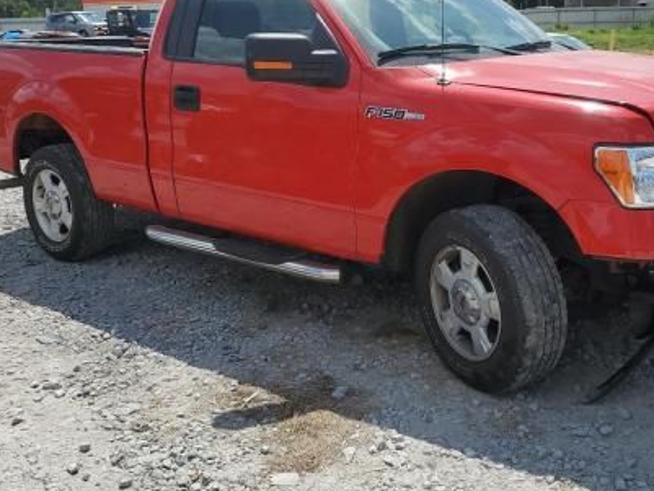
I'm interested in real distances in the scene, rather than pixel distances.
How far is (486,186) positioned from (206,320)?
73.8 inches

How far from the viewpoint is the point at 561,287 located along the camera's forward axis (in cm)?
378

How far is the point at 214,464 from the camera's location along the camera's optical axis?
366cm

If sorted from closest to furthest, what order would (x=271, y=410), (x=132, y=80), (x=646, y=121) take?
(x=646, y=121) < (x=271, y=410) < (x=132, y=80)

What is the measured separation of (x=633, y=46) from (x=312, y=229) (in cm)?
3444

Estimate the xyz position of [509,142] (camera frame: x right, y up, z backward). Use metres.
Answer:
(0.75, 0.42, -3.68)

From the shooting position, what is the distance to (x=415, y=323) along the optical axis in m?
4.91

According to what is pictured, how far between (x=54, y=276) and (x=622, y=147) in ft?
13.2

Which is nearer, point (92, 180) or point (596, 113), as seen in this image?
point (596, 113)

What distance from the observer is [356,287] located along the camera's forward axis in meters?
5.45

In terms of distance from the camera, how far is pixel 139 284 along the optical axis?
5849mm

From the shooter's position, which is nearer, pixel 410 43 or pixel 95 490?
pixel 95 490

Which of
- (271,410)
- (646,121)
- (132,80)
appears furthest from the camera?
(132,80)

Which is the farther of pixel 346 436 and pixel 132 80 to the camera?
pixel 132 80

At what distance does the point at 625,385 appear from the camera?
406cm

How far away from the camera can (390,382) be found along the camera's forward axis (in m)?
4.26

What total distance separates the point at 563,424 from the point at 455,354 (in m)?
0.58

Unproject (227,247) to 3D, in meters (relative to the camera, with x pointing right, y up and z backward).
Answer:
(-0.54, -0.01, -5.04)

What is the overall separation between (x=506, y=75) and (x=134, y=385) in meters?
2.26

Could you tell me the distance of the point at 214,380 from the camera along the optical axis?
4.43 meters

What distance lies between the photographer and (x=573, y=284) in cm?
419

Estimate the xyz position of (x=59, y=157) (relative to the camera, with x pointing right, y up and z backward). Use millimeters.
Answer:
(-1765, 586, -6126)

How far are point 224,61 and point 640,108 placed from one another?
235 centimetres
